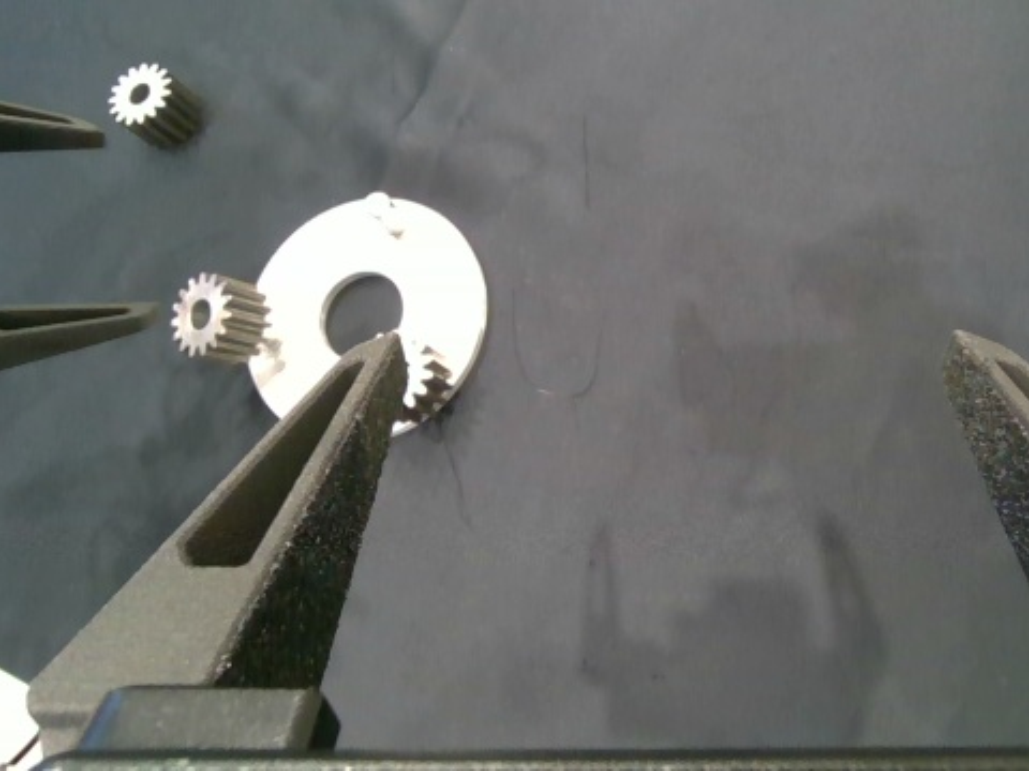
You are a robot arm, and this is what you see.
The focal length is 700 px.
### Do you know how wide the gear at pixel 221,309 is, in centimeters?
4.6 centimeters

